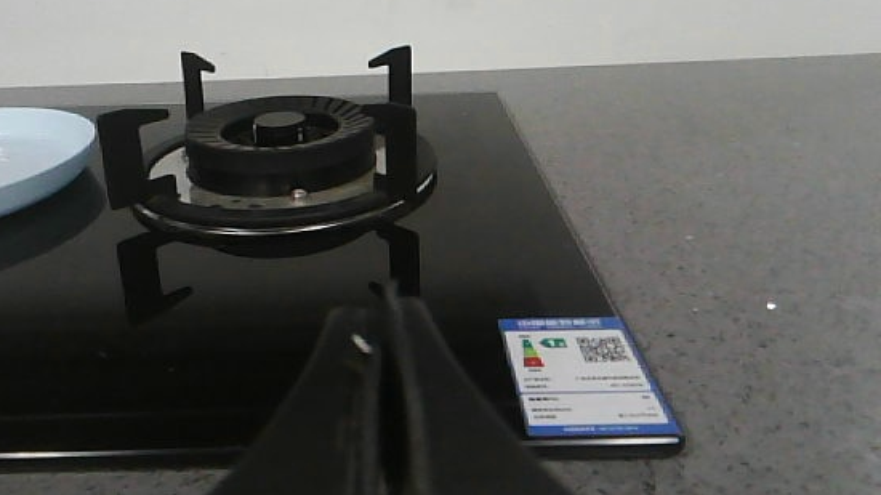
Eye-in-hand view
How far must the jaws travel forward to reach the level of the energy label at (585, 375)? 0.124 m.
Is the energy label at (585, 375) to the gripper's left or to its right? Right.
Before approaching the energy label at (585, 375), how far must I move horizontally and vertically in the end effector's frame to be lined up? 0.070 m to the right / 0.093 m down.
